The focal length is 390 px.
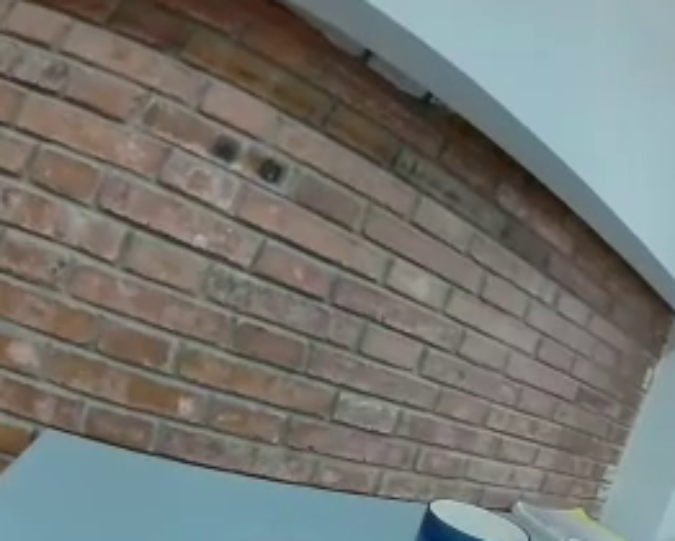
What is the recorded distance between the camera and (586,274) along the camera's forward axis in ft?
2.454

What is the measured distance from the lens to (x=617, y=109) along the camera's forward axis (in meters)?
0.610

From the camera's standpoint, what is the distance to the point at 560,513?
0.679 metres

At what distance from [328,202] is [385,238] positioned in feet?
0.338

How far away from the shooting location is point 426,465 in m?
0.651

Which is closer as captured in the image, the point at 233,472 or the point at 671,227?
the point at 233,472

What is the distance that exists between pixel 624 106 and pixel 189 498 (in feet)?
3.109

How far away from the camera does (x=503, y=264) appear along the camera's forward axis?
702 millimetres

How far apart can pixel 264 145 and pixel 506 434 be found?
2.201 feet

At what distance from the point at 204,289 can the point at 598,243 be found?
0.773m

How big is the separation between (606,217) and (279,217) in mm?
570

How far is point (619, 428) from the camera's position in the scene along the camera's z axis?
2.535 ft

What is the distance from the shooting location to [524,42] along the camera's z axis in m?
0.565

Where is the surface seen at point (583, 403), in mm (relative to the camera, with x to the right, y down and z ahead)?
(557, 293, 745)

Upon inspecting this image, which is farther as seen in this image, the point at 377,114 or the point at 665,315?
the point at 665,315

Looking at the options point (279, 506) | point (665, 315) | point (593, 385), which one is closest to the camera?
point (279, 506)

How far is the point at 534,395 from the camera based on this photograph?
71.1 centimetres

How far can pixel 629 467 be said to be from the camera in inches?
28.91

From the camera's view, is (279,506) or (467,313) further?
(467,313)

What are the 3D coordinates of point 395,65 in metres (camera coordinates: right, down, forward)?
(0.066, -0.313, 0.608)

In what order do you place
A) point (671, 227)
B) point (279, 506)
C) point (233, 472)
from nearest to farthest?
1. point (279, 506)
2. point (233, 472)
3. point (671, 227)

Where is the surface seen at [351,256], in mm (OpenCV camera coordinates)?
(21, -22, 641)

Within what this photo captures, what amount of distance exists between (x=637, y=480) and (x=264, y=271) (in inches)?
39.51
